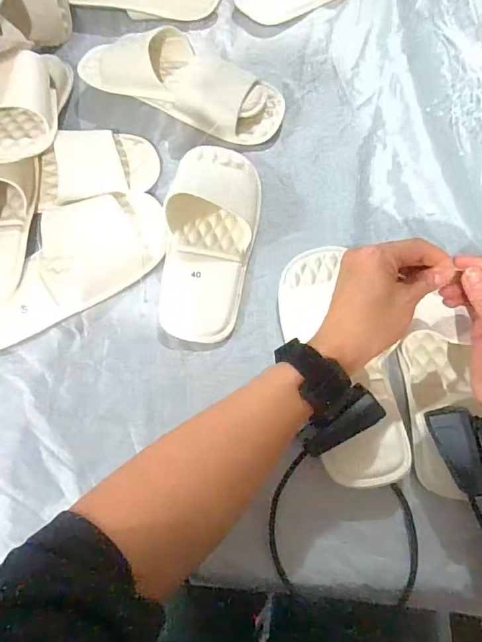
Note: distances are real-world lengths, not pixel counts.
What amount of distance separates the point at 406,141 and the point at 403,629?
1.672ft

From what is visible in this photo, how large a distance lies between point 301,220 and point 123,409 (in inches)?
11.05

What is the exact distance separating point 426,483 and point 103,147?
0.470 m

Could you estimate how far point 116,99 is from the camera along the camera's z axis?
22.45 inches

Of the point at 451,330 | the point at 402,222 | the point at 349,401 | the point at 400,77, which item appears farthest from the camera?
the point at 400,77

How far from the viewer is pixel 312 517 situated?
383mm

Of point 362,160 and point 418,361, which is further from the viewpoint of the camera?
point 362,160

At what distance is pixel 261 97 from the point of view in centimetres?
54.5

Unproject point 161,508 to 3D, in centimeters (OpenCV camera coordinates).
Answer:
(-5.0, 11.9, 28.2)

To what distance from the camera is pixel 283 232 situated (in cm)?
49.8

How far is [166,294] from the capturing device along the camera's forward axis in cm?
44.6

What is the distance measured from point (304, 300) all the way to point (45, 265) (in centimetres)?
27.3

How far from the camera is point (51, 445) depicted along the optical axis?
0.405 meters

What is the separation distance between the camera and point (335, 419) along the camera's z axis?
34.8cm

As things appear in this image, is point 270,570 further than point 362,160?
No

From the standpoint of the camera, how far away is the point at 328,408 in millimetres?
345

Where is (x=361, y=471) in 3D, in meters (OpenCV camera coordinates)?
(0.102, 0.128, 0.377)

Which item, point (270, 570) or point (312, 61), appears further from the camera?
point (312, 61)

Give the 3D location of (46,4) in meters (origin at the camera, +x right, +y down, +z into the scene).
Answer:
(-0.242, -0.392, 0.551)

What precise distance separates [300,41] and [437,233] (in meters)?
0.351

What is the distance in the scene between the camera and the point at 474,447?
355 millimetres

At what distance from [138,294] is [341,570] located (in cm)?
31.8

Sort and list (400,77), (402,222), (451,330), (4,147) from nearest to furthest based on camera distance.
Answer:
(451,330), (4,147), (402,222), (400,77)
